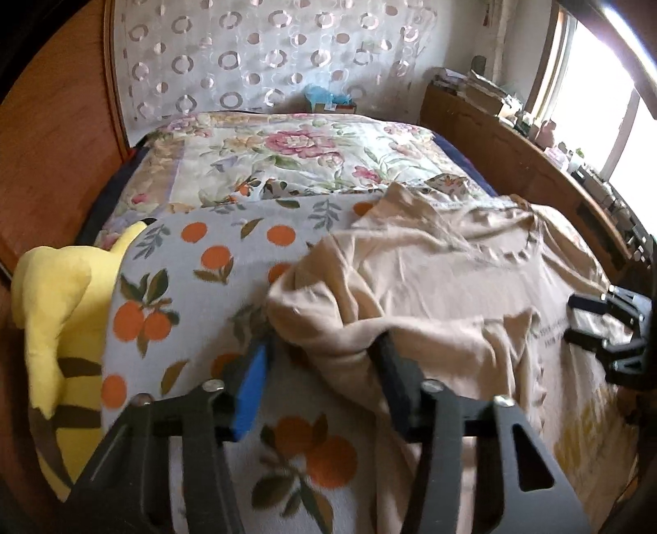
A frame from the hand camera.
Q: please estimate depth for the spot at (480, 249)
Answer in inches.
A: 7.6 inches.
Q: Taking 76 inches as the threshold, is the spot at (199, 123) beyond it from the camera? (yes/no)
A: No.
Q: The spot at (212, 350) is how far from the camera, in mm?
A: 121 millimeters.
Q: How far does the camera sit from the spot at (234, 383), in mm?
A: 76 millimeters.
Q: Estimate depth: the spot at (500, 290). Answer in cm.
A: 16.6 centimeters.
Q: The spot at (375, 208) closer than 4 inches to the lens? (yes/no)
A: No.
